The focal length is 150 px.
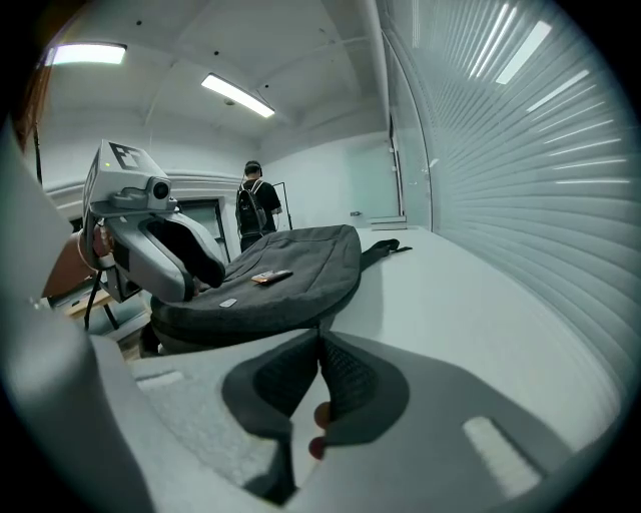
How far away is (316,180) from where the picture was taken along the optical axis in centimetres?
308.6

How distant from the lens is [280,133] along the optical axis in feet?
10.13

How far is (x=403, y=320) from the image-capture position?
0.17 metres

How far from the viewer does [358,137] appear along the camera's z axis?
8.312 feet

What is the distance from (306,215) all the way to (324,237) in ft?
10.19

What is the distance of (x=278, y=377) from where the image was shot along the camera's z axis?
0.06m

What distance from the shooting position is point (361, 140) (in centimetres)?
253.1

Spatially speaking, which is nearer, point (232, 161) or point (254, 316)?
point (254, 316)

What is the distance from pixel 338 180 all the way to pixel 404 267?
119.28 inches

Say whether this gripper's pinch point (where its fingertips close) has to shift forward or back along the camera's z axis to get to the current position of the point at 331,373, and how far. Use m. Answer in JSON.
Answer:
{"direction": "back", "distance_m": 0.026}

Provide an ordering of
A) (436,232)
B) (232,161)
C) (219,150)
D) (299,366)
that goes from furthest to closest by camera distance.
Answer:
(232,161)
(219,150)
(436,232)
(299,366)

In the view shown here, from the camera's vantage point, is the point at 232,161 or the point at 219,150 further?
the point at 232,161

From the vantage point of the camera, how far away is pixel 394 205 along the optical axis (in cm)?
265.1

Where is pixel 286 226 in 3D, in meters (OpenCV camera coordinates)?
(-0.644, -0.532, 2.775)

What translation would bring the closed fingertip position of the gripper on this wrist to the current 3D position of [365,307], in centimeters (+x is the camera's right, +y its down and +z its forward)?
(7.0, 2.2, 10.2)

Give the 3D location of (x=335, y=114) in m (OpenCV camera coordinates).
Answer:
(0.292, -2.999, 2.539)

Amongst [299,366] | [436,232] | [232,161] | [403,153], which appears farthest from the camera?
[232,161]

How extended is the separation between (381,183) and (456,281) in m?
2.93

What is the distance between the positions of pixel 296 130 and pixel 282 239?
12.566ft

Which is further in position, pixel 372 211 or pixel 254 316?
pixel 372 211

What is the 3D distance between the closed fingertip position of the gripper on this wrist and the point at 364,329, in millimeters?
90

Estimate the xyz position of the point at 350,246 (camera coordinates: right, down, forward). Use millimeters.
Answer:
(55, -16, 285)

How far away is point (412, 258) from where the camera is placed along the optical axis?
36.9 cm

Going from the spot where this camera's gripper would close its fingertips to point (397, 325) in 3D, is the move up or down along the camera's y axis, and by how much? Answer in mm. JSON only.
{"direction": "down", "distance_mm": 31}

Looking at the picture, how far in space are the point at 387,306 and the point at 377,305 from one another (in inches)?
0.57

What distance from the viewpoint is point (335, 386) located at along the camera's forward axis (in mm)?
74

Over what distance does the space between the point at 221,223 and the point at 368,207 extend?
10.722 feet
